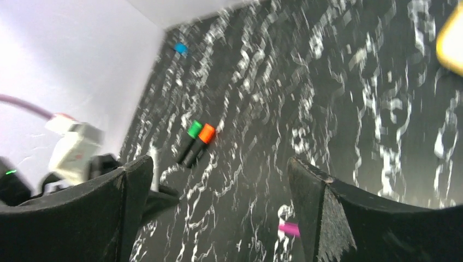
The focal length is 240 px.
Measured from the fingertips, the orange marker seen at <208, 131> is 37.4cm away.
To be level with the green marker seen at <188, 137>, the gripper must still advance 26.5cm.
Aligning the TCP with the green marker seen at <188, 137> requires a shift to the left.
